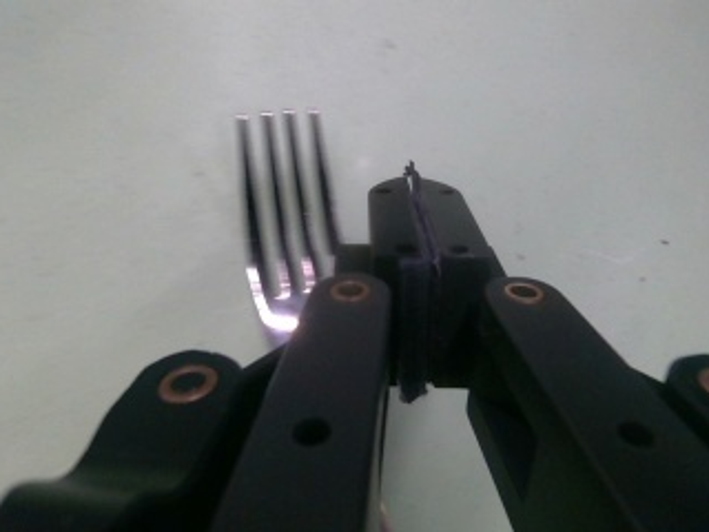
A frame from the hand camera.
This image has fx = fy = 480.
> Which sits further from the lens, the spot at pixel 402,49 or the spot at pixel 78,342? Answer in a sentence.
The farther one is the spot at pixel 402,49.
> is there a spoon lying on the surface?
no, no spoon in view
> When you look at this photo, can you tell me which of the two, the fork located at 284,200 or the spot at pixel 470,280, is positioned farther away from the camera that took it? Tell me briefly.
The fork located at 284,200, I'd say.
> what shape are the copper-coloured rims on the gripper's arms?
round, like rings
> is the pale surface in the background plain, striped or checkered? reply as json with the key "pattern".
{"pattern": "plain"}
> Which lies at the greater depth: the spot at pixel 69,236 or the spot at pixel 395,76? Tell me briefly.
Probably the spot at pixel 395,76.
